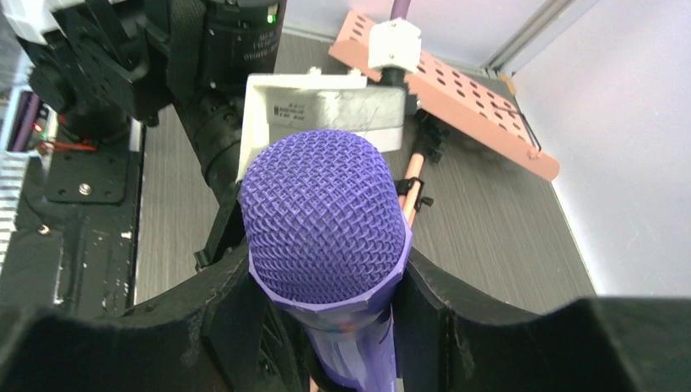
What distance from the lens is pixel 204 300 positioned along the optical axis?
0.260ft

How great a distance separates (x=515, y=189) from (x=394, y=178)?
260mm

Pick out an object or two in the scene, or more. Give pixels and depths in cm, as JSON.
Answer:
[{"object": "purple-headed microphone", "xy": [325, 215], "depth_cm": 9.3}]

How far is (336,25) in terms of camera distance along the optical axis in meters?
0.71

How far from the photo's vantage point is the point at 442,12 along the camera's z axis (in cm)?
72.4

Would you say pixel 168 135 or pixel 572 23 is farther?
pixel 572 23

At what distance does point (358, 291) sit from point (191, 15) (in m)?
0.15

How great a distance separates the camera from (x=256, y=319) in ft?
0.35

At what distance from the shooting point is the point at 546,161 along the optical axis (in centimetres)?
56.6

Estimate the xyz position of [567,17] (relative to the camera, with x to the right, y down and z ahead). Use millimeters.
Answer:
(438, -353, 727)

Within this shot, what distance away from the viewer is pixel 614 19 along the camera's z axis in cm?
65.7

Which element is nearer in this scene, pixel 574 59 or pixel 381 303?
pixel 381 303

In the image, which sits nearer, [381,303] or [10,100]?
[381,303]

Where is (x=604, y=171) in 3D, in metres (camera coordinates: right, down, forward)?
(0.463, -0.043, 0.658)

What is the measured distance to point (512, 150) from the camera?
1.838ft

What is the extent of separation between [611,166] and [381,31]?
67.4 centimetres

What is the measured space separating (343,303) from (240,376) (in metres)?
0.03

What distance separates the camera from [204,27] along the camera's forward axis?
0.17 m
